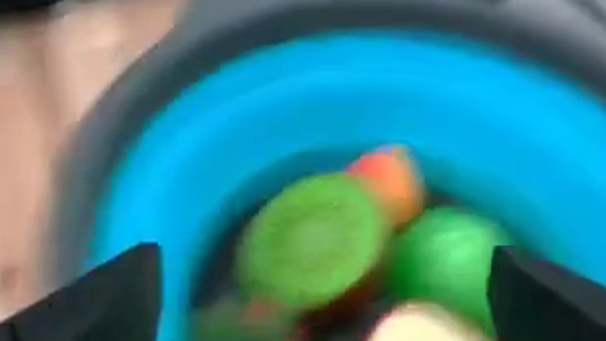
Is it the case that the point at (193, 184) lies farther from the camera than the point at (24, 125)?
a. Yes
b. No
b

Tell me the distance from the camera to the point at (242, 36).
a. 0.13 m
b. 0.22 m
b

Between the point at (59, 100) and the point at (260, 164), what's closest to the camera?
a. the point at (59, 100)
b. the point at (260, 164)
b

Checking: how far is the point at (275, 248) from my camera right now?
a. 0.44 m
b. 0.10 m
c. 0.21 m
c

Work out how far the point at (260, 164) is from the point at (242, 36).
a. 0.08 m
b. 0.03 m
c. 0.01 m
d. 0.05 m
d

Range to the point at (536, 264)?
a. 0.10 m
b. 0.19 m
a

What's the spatial distance between the point at (59, 100) and the point at (193, 184)?
a. 0.74 m
b. 0.33 m
c. 0.49 m
b

